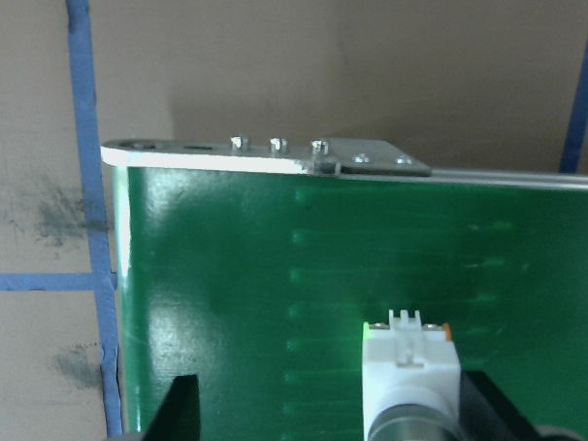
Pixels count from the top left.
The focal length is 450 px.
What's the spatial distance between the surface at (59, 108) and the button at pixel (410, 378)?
Straight line: 19.2 cm.
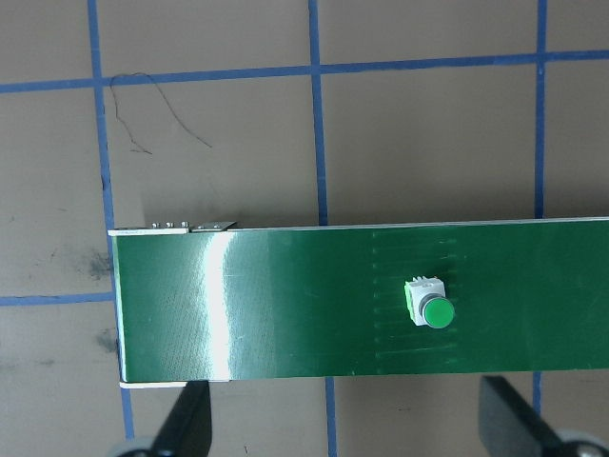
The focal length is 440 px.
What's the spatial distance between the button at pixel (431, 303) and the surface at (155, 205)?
Straight line: 31.5 cm.
